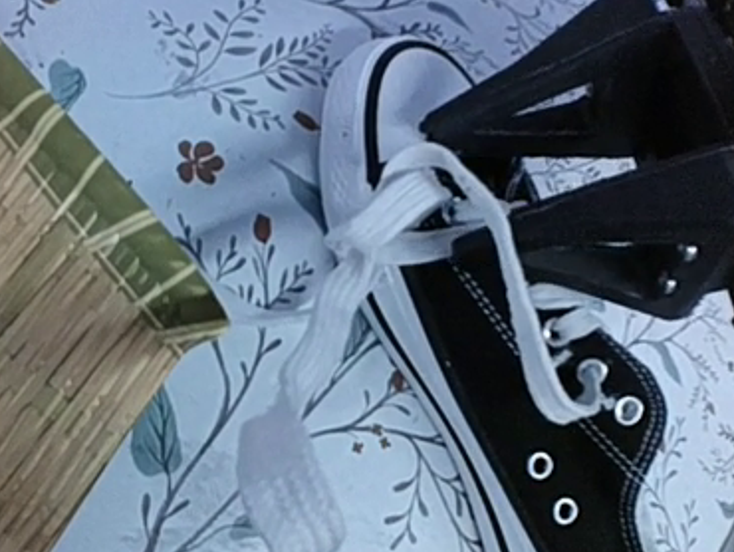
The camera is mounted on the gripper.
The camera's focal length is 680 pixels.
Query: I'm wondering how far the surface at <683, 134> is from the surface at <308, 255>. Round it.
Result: 0.12 m
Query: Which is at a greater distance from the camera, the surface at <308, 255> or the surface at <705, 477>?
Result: the surface at <705, 477>
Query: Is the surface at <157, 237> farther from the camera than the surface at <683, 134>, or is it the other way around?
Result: the surface at <683, 134>
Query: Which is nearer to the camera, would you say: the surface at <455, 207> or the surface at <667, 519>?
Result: the surface at <455, 207>
